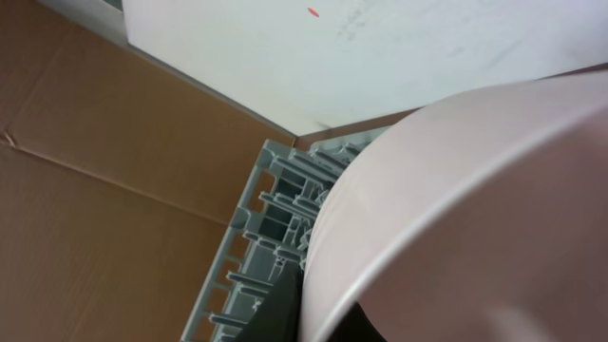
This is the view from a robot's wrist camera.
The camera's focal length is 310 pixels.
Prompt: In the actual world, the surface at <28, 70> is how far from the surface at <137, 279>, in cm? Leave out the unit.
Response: 36.4

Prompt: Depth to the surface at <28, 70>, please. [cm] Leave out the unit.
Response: 45.4

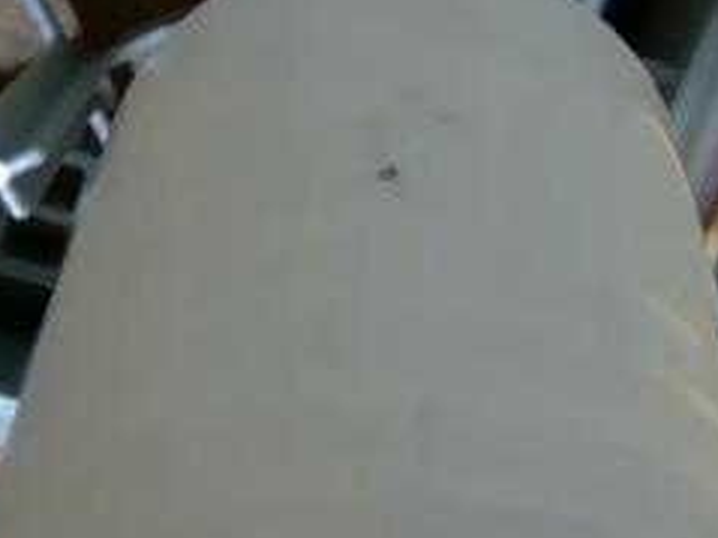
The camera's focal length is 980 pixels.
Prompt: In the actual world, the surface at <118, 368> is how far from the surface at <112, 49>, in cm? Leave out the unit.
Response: 14.9

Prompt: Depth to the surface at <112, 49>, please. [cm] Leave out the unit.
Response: 20.4

